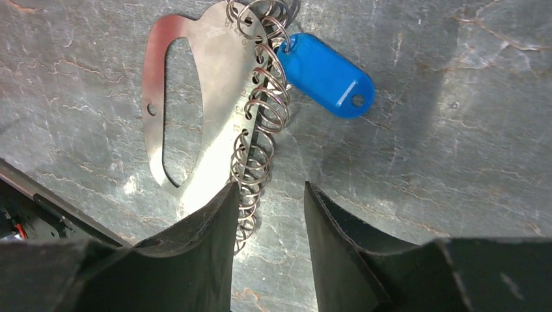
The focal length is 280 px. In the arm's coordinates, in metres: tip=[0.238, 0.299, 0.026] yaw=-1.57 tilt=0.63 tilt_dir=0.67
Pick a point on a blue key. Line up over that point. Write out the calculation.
Blue key: pixel (321, 73)
Spot straight below the gripper: (282, 177)
Gap right in the image ≈ 0.022 m
Gap up in the image ≈ 0.060 m
Image right, in the arm's axes = (cos(yaw), sin(yaw)) = (cos(-1.57), sin(-1.57)) = (0.001, -1.000)
Image up, in the arm's axes = (-sin(yaw), cos(yaw)) = (1.000, 0.001)
Move = gap right · image right + gap up · image up = 0.022 · (0.001, -1.000) + 0.060 · (1.000, 0.001) = (0.060, -0.022) m
New position = tip + move = (0.238, 0.299) + (0.060, -0.022) = (0.298, 0.277) m
Distance to move = √(0.060² + (-0.022)²) = 0.064 m
Lined up before moving (within 0.02 m)? 0.064 ≥ 0.02, so no
